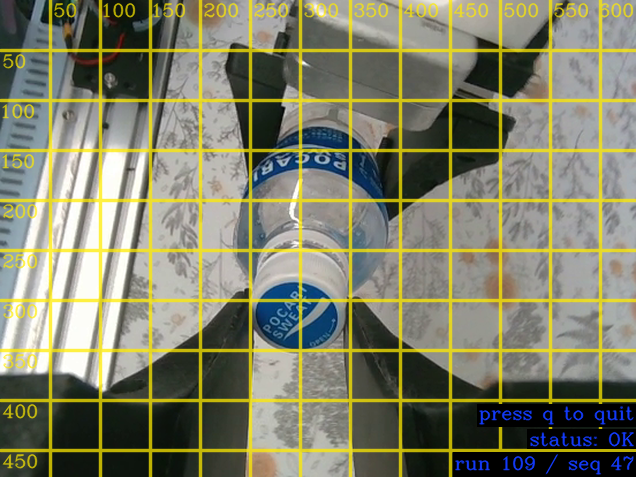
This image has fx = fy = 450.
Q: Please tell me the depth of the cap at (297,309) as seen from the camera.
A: 5.3 inches
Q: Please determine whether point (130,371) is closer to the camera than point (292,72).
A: no
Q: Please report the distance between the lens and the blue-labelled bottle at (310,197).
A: 6.4 inches
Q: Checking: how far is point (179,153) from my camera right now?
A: 17.3 inches
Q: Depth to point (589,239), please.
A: 21.4 inches
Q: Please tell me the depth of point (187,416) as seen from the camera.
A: 2.5 inches
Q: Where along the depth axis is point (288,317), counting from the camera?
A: 5.4 inches
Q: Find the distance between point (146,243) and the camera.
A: 16.3 inches
